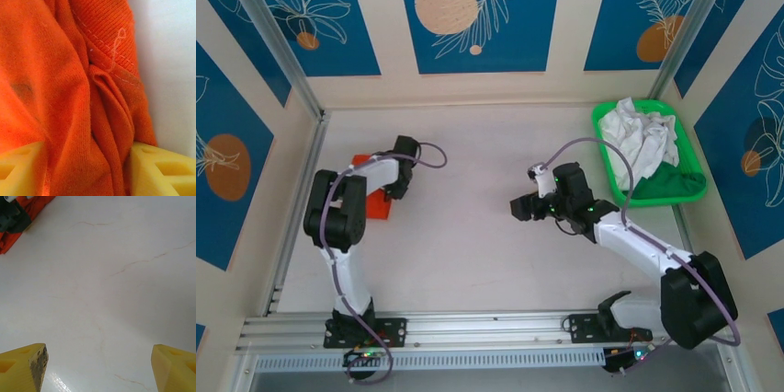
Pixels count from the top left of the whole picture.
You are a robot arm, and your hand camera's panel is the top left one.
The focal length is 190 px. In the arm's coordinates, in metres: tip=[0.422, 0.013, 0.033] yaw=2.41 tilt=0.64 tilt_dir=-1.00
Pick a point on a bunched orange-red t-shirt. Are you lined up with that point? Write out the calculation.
Bunched orange-red t-shirt: at (73, 86)
Spot straight below the gripper: (86, 150)
Error right in the image ≈ 0.001 m
Error up in the image ≈ 0.036 m
Image right, in the arm's axes = (cos(yaw), sin(yaw)) = (cos(2.41), sin(2.41)) = (-0.744, 0.668)
Image up, in the arm's axes = (-sin(yaw), cos(yaw)) = (-0.668, -0.744)
Move = error right × image right + error up × image up = 0.001 × (-0.744, 0.668) + 0.036 × (-0.668, -0.744) = (-0.025, -0.026) m
New position = tip + move = (0.422, 0.013) + (-0.025, -0.026) = (0.397, -0.013) m
Length of the move = √((-0.025)² + (-0.026)²) = 0.036 m
Lined up (within 0.02 m)? 0.036 ≥ 0.02, so no
